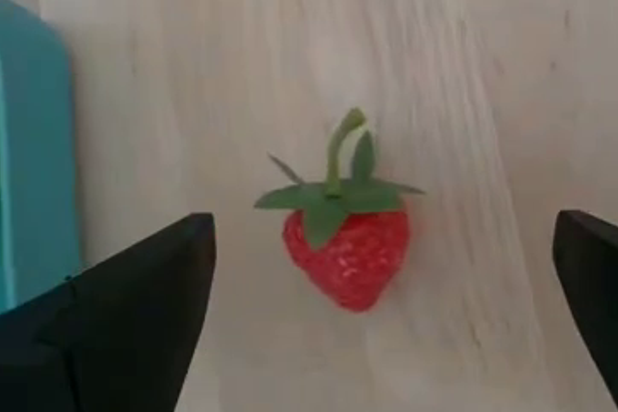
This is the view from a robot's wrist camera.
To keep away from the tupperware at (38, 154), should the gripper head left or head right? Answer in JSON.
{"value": "right"}
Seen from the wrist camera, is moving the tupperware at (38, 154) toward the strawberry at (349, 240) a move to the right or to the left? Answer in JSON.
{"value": "right"}
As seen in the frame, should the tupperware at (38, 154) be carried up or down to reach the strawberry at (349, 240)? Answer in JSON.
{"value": "down"}
